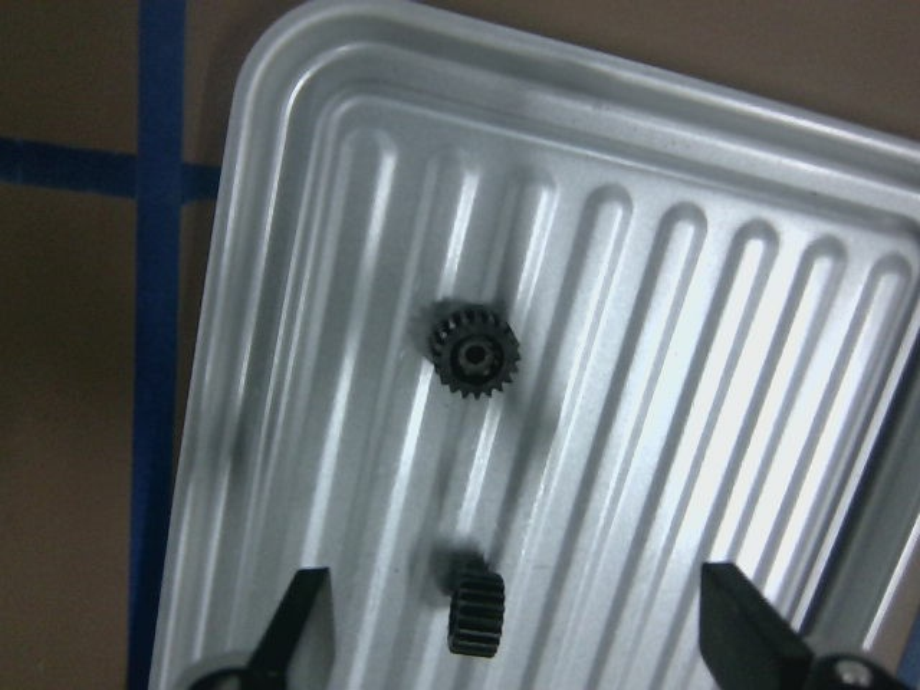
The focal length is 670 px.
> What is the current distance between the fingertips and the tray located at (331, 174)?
Around 0.107 m
